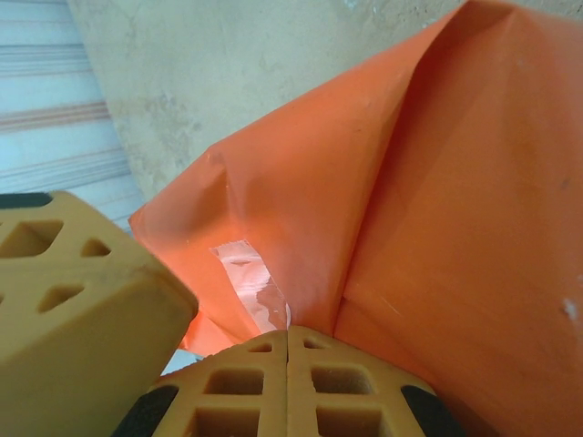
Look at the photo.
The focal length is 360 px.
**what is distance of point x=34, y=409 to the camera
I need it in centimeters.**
5.0 cm

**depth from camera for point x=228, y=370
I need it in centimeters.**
7.2 cm

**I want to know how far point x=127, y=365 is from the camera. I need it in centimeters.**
5.9 cm

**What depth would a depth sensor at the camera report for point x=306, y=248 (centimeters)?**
7.7 cm

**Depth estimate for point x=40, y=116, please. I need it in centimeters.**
57.8 cm

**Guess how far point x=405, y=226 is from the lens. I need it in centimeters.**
5.8 cm

